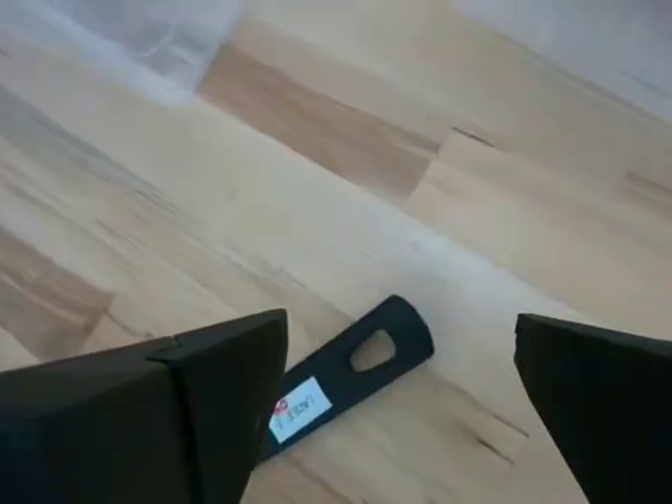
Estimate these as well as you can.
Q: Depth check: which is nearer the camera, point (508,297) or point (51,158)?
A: Point (508,297) is closer to the camera.
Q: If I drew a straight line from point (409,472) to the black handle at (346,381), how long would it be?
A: About 3.9 cm.
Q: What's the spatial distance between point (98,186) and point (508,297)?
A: Roughly 18.1 cm.
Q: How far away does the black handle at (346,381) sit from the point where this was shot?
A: Close to 15.6 cm.
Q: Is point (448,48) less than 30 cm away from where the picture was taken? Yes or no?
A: yes
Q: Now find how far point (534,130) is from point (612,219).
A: About 4.3 cm apart.
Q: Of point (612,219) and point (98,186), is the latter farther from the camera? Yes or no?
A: yes
